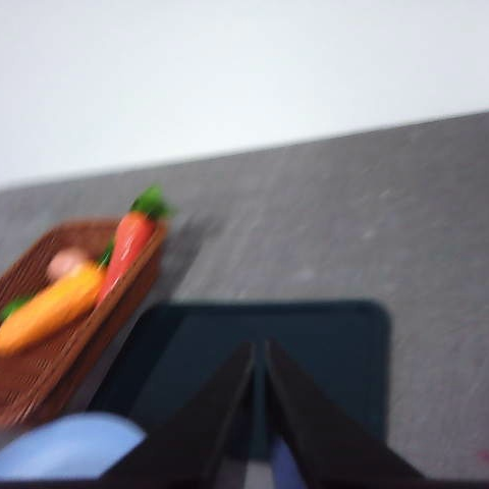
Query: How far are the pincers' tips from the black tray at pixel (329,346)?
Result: 0.297 metres
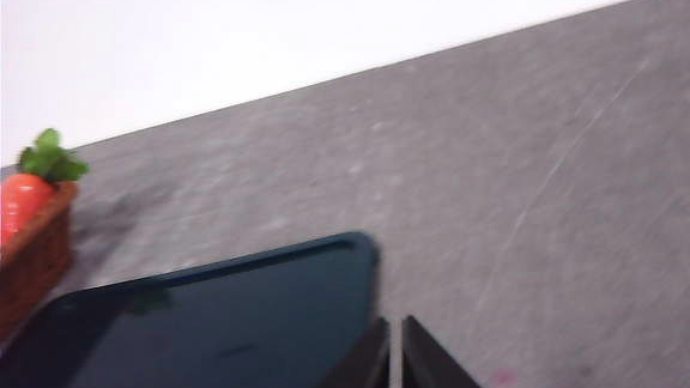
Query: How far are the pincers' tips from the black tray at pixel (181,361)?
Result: 0.248 metres
